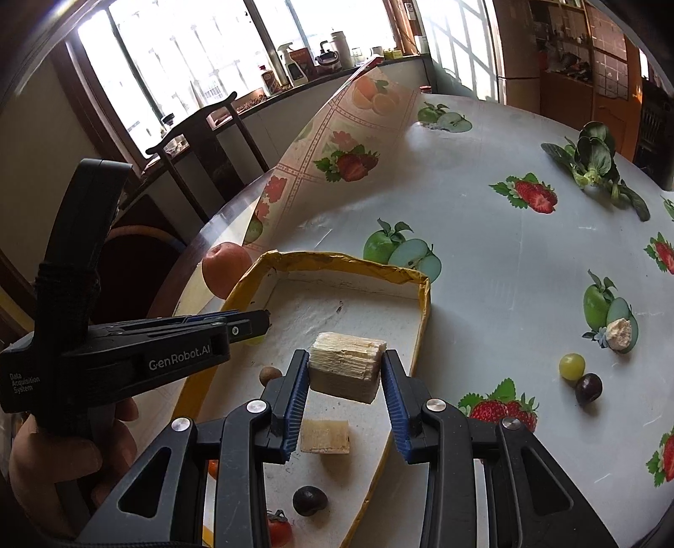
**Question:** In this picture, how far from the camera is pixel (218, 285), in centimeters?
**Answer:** 29.9 cm

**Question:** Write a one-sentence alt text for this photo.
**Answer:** A gripper holds a pale block above a shallow yellow-edged box, with a second black device held by a hand at the left.

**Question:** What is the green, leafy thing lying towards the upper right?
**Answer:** A leafy green vegetable

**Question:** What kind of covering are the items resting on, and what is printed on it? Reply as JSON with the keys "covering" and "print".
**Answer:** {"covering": "tablecloth", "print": "fruit"}

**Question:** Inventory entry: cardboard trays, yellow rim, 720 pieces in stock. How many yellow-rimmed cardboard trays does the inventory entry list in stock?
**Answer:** The entry lists 720 pieces in stock.

